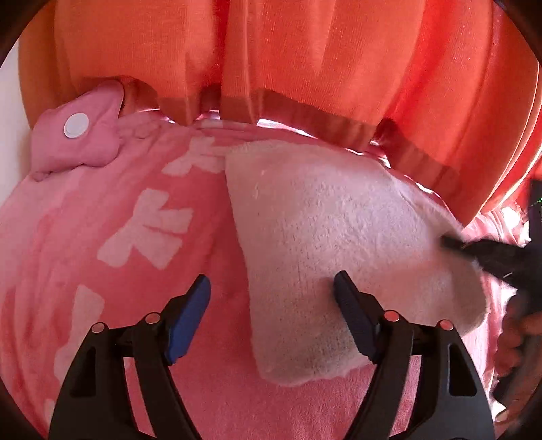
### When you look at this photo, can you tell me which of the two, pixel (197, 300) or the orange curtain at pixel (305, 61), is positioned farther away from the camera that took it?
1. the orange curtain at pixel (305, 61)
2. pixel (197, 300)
1. the orange curtain at pixel (305, 61)

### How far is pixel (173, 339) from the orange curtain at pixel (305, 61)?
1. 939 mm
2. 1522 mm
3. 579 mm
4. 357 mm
4. 357 mm

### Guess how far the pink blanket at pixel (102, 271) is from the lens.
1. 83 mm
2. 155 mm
2. 155 mm

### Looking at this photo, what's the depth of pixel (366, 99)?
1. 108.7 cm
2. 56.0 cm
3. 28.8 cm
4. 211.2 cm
3. 28.8 cm

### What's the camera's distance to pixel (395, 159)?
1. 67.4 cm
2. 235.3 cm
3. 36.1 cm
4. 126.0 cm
3. 36.1 cm

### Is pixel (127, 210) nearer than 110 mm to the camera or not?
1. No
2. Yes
1. No

